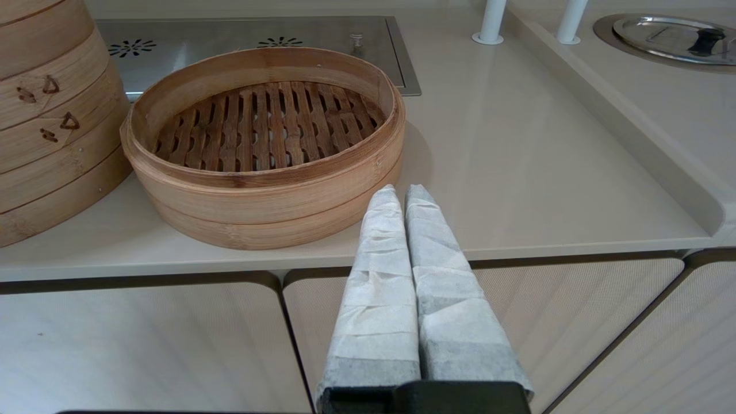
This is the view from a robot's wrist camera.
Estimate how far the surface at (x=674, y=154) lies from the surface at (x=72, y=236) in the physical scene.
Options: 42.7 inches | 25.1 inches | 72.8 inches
25.1 inches
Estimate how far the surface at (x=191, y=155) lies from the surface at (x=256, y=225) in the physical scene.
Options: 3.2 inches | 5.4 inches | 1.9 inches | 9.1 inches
5.4 inches
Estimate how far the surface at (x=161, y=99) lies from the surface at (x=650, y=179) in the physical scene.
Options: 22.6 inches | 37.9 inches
22.6 inches
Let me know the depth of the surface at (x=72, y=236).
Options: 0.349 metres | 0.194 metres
0.349 metres
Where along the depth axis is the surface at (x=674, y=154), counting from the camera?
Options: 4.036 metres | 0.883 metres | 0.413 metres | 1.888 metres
0.413 metres
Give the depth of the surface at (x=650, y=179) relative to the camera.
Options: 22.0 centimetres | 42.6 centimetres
42.6 centimetres
